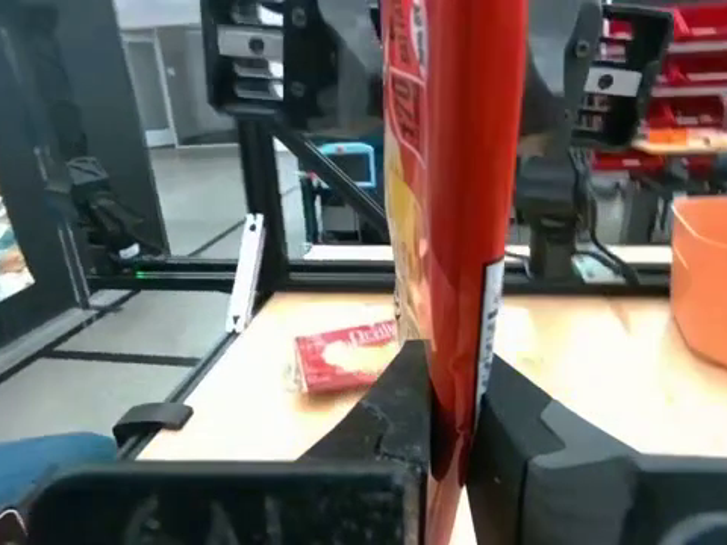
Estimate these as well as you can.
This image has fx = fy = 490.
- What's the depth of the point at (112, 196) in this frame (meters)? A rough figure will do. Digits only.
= 0.66
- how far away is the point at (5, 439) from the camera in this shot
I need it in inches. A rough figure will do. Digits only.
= 67
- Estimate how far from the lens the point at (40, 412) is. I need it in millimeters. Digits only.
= 1823
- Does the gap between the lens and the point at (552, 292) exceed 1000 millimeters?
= no
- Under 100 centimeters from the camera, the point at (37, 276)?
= no
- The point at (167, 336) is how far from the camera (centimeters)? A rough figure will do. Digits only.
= 232
